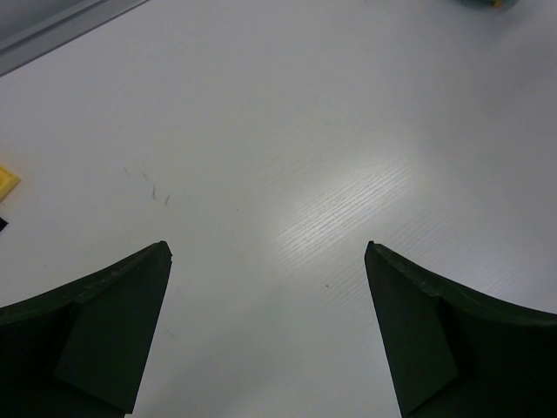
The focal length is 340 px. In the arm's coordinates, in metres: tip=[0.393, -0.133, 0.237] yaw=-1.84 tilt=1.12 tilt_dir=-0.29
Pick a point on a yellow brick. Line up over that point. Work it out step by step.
Yellow brick: pixel (9, 178)
Where the gripper would land: (265, 278)
Error right in the image ~ -0.276 m
Error up in the image ~ 0.104 m
Image right, in the arm's axes = (cos(yaw), sin(yaw)) = (cos(-1.84), sin(-1.84)) = (-0.266, -0.964)
Image up, in the arm's axes = (-sin(yaw), cos(yaw)) = (0.964, -0.266)
Move = error right * image right + error up * image up = -0.276 * (-0.266, -0.964) + 0.104 * (0.964, -0.266) = (0.174, 0.238) m
Target = tip + move = (0.393, -0.133) + (0.174, 0.238) = (0.567, 0.105) m
Distance to move = sqrt(0.174**2 + 0.238**2) = 0.295 m
Lined up before moving (within 0.02 m)? 0.295 >= 0.02, so no
